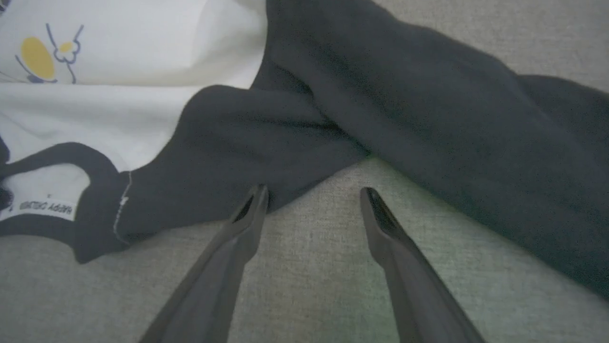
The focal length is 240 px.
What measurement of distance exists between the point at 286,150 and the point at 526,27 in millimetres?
154

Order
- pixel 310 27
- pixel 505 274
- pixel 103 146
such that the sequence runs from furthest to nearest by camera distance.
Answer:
pixel 103 146 → pixel 310 27 → pixel 505 274

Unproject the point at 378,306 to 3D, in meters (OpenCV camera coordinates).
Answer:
(0.030, 0.055, 0.095)

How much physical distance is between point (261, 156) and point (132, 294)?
0.317 ft

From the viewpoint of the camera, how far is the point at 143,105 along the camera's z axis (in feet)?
0.395

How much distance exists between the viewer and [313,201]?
0.372ft

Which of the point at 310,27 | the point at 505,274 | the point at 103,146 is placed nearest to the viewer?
the point at 505,274

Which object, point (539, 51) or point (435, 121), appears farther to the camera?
point (539, 51)

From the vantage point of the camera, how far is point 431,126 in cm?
10.1

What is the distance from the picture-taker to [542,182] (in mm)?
91

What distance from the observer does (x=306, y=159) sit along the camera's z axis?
11.7cm

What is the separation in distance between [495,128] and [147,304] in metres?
0.178

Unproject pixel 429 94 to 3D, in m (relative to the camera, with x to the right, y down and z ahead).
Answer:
(0.053, -0.032, 0.098)

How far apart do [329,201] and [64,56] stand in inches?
6.55

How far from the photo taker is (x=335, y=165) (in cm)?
11.3

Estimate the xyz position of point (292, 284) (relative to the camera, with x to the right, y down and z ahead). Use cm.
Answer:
(-0.5, 5.0, 10.3)

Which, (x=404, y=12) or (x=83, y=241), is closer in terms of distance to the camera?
(x=83, y=241)

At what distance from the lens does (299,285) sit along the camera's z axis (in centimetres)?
10.3

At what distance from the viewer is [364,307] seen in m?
0.096

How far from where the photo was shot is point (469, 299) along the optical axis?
0.089 meters

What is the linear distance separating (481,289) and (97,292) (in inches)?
7.25

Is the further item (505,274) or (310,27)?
(310,27)

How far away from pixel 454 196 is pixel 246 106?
10.4cm
